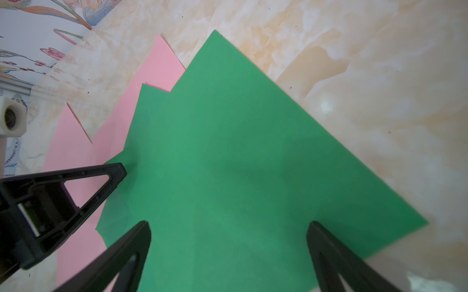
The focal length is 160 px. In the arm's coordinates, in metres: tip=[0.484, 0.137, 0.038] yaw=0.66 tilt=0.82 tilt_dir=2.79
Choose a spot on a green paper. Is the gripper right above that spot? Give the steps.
Green paper: pixel (238, 170)
Spot straight below the gripper: (246, 223)
Error right in the image ≈ -0.006 m
Error up in the image ≈ 0.034 m
Image right, in the arm's axes = (cos(yaw), sin(yaw)) = (cos(0.66), sin(0.66)) = (0.790, 0.613)
Image up, in the arm's axes = (-sin(yaw), cos(yaw)) = (-0.613, 0.790)
Move = error right * image right + error up * image up = -0.006 * (0.790, 0.613) + 0.034 * (-0.613, 0.790) = (-0.026, 0.023) m
Goal = tip + move = (0.484, 0.137) + (-0.026, 0.023) = (0.458, 0.160) m
Length of the move = sqrt((-0.026)^2 + 0.023^2) = 0.035 m
Lined up (within 0.02 m)? 0.035 >= 0.02, so no
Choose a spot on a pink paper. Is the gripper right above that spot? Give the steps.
Pink paper: pixel (72, 150)
Spot straight below the gripper: (246, 223)
Error right in the image ≈ -0.337 m
Error up in the image ≈ 0.069 m
Image right, in the arm's axes = (cos(yaw), sin(yaw)) = (cos(0.66), sin(0.66)) = (0.790, 0.613)
Image up, in the arm's axes = (-sin(yaw), cos(yaw)) = (-0.613, 0.790)
Move = error right * image right + error up * image up = -0.337 * (0.790, 0.613) + 0.069 * (-0.613, 0.790) = (-0.309, -0.152) m
Goal = tip + move = (0.484, 0.137) + (-0.309, -0.152) = (0.175, -0.015) m
Length of the move = sqrt((-0.309)^2 + (-0.152)^2) = 0.344 m
Lined up (within 0.02 m)? 0.344 >= 0.02, so no
